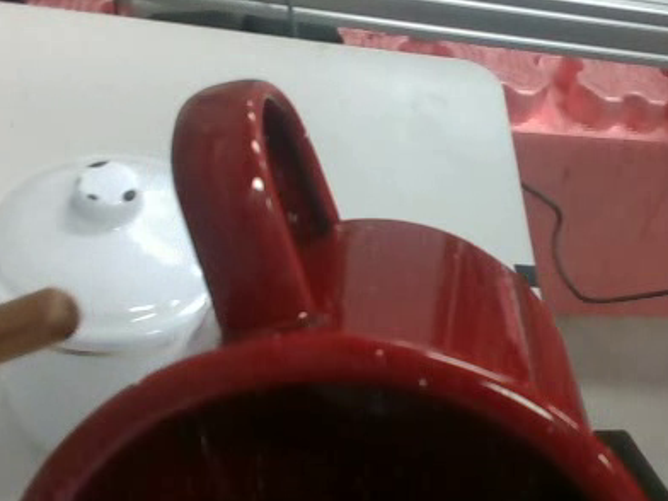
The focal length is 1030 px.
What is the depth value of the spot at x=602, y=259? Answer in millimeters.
I'd estimate 1331 millimeters.
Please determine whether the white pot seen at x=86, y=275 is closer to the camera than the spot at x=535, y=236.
Yes.
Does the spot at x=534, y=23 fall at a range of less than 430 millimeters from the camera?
No.
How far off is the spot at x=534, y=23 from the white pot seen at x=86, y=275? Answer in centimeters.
I get 67.3 centimeters.
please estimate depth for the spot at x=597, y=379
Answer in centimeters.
I'd say 136.8 centimeters.
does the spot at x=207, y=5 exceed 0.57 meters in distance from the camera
Yes.
